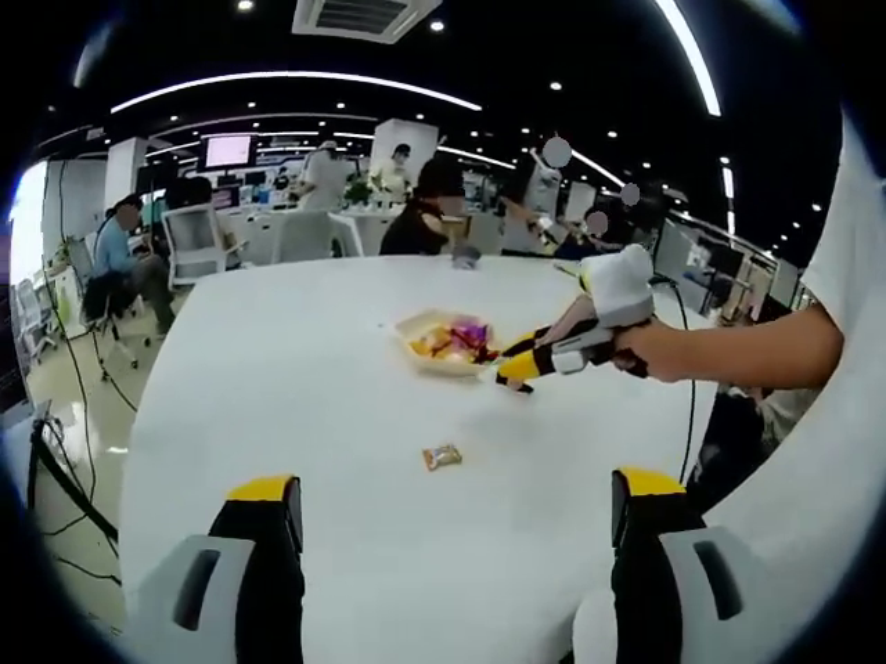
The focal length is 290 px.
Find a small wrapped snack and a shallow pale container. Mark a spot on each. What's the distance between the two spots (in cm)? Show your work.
Small wrapped snack: pixel (442, 455), depth ~ 32.2 cm
Shallow pale container: pixel (420, 332), depth ~ 57.9 cm
Difference in the image plane ~ 15.7 cm
Depth difference = 57.9 - 32.2 = 25.7 cm
Total distance = sqrt(difference in the image plane**2 + depth difference**2) = sqrt(15.7**2 + 25.7**2) = 30.1 cm
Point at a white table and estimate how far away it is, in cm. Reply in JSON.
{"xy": [277, 403], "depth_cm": 35.2}
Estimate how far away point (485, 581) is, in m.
0.195
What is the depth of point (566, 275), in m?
1.350
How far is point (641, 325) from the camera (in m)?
0.254
